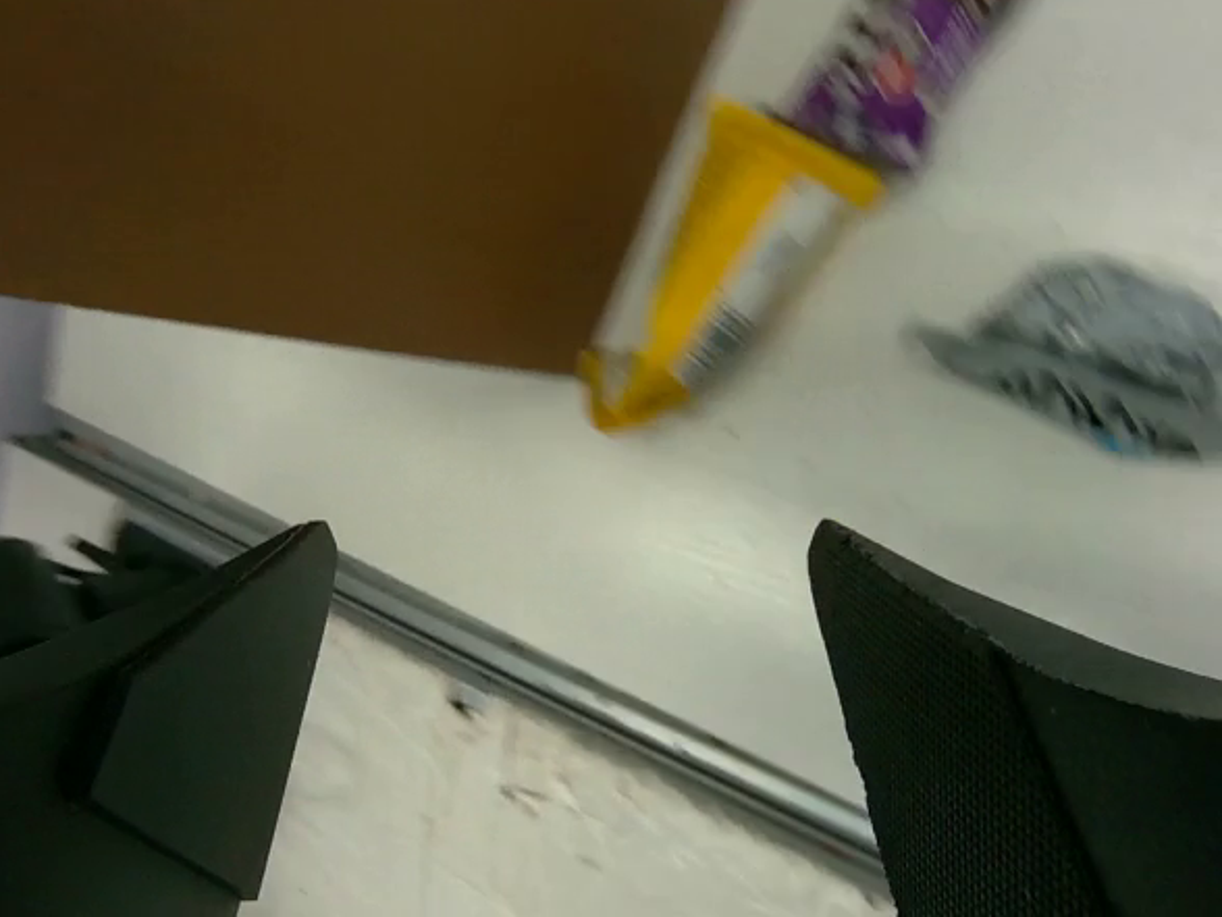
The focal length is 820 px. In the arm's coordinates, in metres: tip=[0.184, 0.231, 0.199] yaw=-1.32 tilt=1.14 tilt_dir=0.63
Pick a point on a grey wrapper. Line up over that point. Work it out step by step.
Grey wrapper: at (1085, 348)
Spot straight below the gripper: (872, 530)
Error right in the image ~ 0.069 m
Error up in the image ~ 0.048 m
Image right, in the arm's axes = (cos(yaw), sin(yaw)) = (cos(-1.32), sin(-1.32)) = (0.248, -0.969)
Image up, in the arm's axes = (-sin(yaw), cos(yaw)) = (0.969, 0.248)
Move = error right * image right + error up * image up = 0.069 * (0.248, -0.969) + 0.048 * (0.969, 0.248) = (0.064, -0.055) m
Target = tip + move = (0.184, 0.231) + (0.064, -0.055) = (0.248, 0.176) m
Length of the move = sqrt(0.064**2 + (-0.055)**2) = 0.084 m
Lined up before moving (within 0.02 m)? 0.084 >= 0.02, so no
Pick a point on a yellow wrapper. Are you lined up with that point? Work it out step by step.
Yellow wrapper: at (724, 263)
Spot straight below the gripper: (872, 530)
Error right in the image ~ -0.030 m
Error up in the image ~ 0.088 m
Image right, in the arm's axes = (cos(yaw), sin(yaw)) = (cos(-1.32), sin(-1.32)) = (0.248, -0.969)
Image up, in the arm's axes = (-sin(yaw), cos(yaw)) = (0.969, 0.248)
Move = error right * image right + error up * image up = -0.030 * (0.248, -0.969) + 0.088 * (0.969, 0.248) = (0.078, 0.051) m
Target = tip + move = (0.184, 0.231) + (0.078, 0.051) = (0.262, 0.282) m
Length of the move = sqrt(0.078**2 + 0.051**2) = 0.093 m
Lined up (within 0.02 m)? 0.093 >= 0.02, so no
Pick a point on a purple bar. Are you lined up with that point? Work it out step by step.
Purple bar: at (911, 36)
Spot straight below the gripper: (872, 530)
Error right in the image ~ 0.032 m
Error up in the image ~ 0.147 m
Image right, in the arm's axes = (cos(yaw), sin(yaw)) = (cos(-1.32), sin(-1.32)) = (0.248, -0.969)
Image up, in the arm's axes = (-sin(yaw), cos(yaw)) = (0.969, 0.248)
Move = error right * image right + error up * image up = 0.032 * (0.248, -0.969) + 0.147 * (0.969, 0.248) = (0.150, 0.005) m
Target = tip + move = (0.184, 0.231) + (0.150, 0.005) = (0.334, 0.236) m
Length of the move = sqrt(0.150**2 + 0.005**2) = 0.150 m
Lined up (within 0.02 m)? 0.150 >= 0.02, so no
